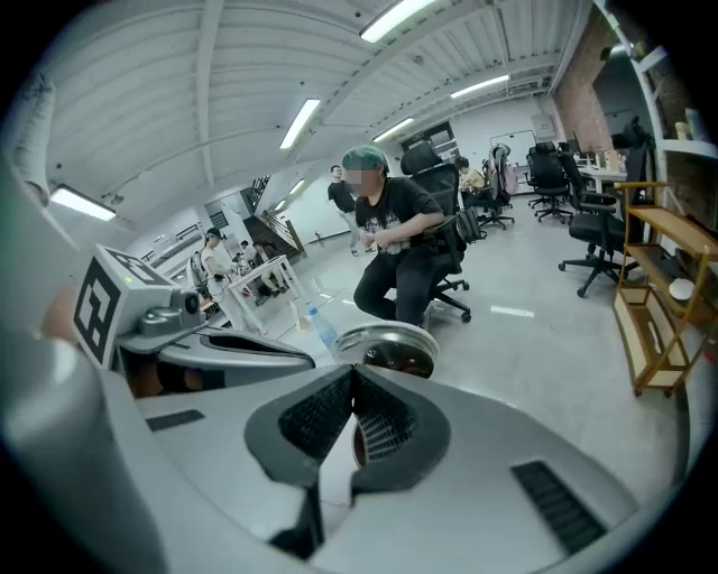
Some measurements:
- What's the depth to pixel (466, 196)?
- roughly 220.2 centimeters
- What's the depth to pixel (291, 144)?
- roughly 230.6 centimeters
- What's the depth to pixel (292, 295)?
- roughly 305.6 centimeters
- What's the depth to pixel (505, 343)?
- roughly 77.5 centimeters
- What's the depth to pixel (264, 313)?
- roughly 275.4 centimeters
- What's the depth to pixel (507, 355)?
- roughly 70.9 centimeters
